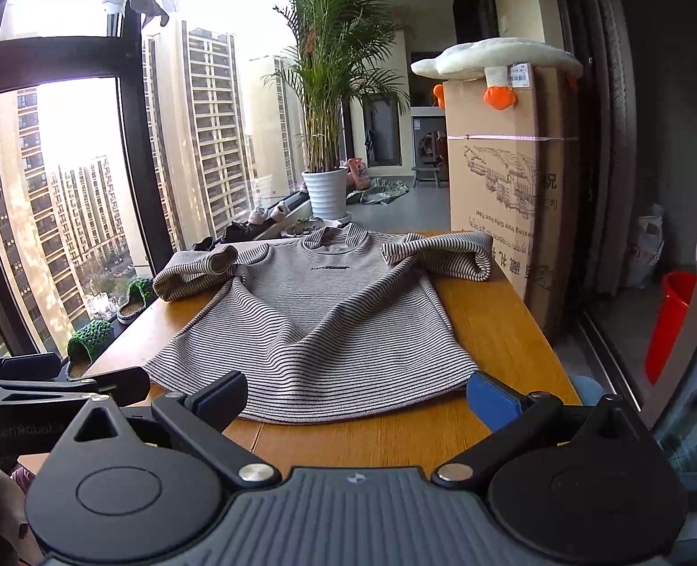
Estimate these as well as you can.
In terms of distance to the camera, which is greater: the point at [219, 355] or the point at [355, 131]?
The point at [355, 131]
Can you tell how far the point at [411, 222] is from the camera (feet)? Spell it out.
Eight feet
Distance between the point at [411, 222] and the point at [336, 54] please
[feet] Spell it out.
Four feet
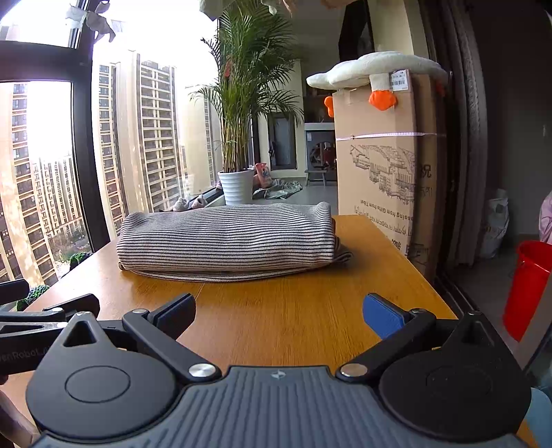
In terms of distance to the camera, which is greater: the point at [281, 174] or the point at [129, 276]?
The point at [281, 174]
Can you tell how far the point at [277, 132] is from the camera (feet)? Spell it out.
Thirteen feet
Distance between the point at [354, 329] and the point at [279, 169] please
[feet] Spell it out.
Thirteen feet
